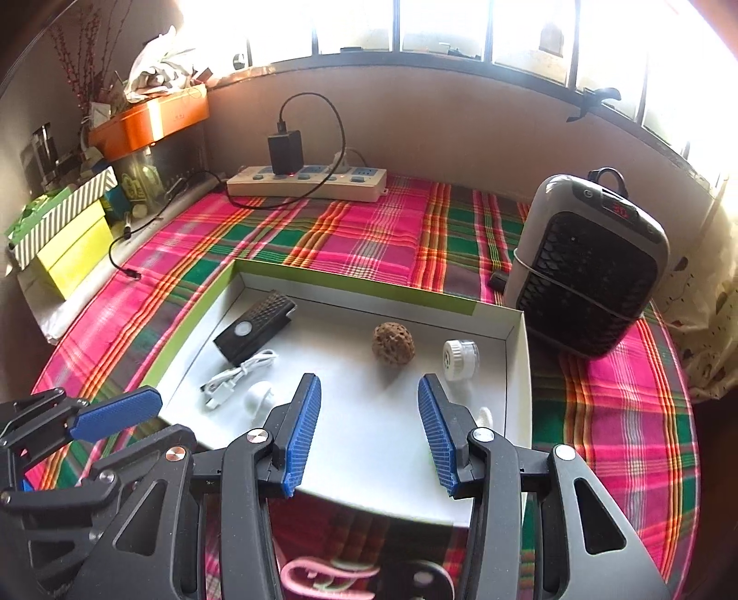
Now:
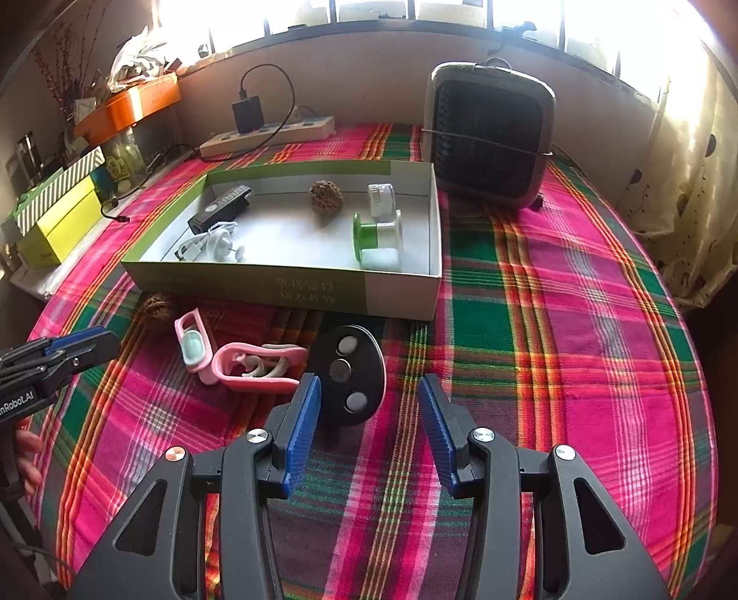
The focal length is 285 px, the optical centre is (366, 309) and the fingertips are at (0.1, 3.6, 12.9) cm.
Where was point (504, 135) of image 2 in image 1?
[608, 293]
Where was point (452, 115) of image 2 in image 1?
[559, 254]
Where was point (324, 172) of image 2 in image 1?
[389, 297]
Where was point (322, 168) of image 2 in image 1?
[386, 291]
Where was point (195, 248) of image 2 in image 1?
[226, 388]
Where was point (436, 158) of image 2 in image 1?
[525, 297]
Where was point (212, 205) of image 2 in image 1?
[245, 324]
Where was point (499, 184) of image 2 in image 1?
[584, 339]
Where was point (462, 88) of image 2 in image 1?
[579, 224]
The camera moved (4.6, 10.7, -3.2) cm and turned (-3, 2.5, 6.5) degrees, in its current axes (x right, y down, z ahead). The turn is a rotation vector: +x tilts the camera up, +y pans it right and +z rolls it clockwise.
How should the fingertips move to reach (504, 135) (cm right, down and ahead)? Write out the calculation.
Same point in image 1: (608, 293)
Lens distortion: too large to triangulate
Estimated depth: about 18.1 cm
Right of the camera: about 11.3 cm
Down from the camera: about -14.3 cm
Offset = (right, down, depth) - fingertips = (11.3, -14.3, 18.1) - (0.1, 3.6, 12.9) = (11.2, -17.9, 5.2) cm
Between the fingers? no
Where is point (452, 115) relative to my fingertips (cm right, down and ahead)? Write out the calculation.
Same point in image 1: (559, 254)
Lens distortion: too large to triangulate
Estimated depth: about 19.2 cm
Right of the camera: about 7.2 cm
Down from the camera: about -16.5 cm
Offset = (right, down, depth) - fingertips = (7.2, -16.5, 19.2) - (0.1, 3.6, 12.9) = (7.1, -20.1, 6.3) cm
Between the fingers? no
